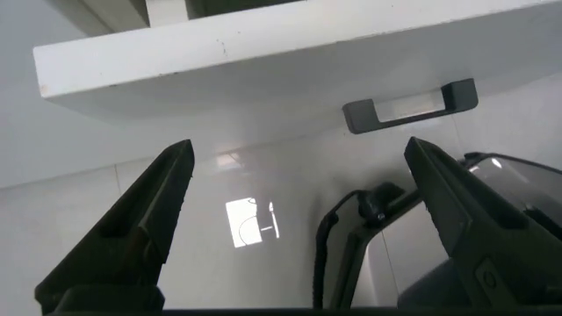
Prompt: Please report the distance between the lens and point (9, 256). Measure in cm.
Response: Approx. 58.3 cm

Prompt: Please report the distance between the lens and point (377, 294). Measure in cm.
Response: Approx. 41.0 cm

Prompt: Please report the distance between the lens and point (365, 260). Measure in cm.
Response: Approx. 41.4 cm

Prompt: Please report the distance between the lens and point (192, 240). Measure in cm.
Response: Approx. 62.2 cm

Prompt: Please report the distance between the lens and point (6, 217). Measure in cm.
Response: Approx. 58.5 cm

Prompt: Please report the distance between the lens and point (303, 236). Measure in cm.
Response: Approx. 63.8 cm

